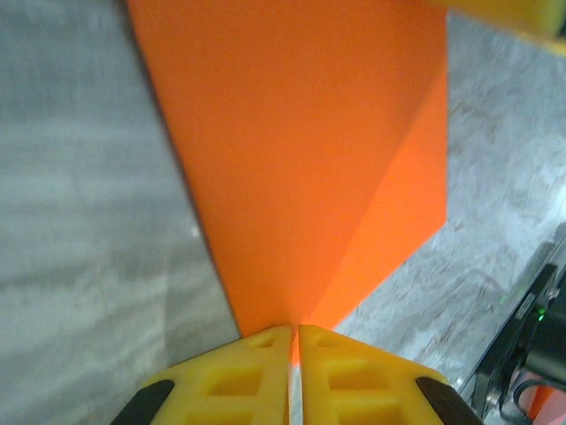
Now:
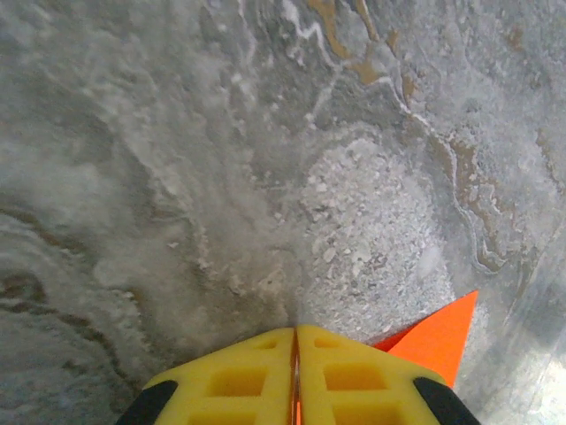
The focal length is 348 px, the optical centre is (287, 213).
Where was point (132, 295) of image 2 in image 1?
moved
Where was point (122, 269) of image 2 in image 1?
moved
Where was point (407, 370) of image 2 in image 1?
on the gripper
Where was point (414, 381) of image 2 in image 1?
on the gripper
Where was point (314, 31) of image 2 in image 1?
out of view
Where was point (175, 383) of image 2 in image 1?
on the gripper
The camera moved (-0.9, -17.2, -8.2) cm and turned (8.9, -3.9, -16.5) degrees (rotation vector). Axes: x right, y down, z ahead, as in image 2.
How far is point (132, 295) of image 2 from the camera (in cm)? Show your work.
In image 1: it moved, so can't triangulate
Estimated depth ≈ 6.5 cm
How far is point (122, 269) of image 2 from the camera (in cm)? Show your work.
In image 1: it moved, so can't triangulate
Estimated depth ≈ 6.2 cm
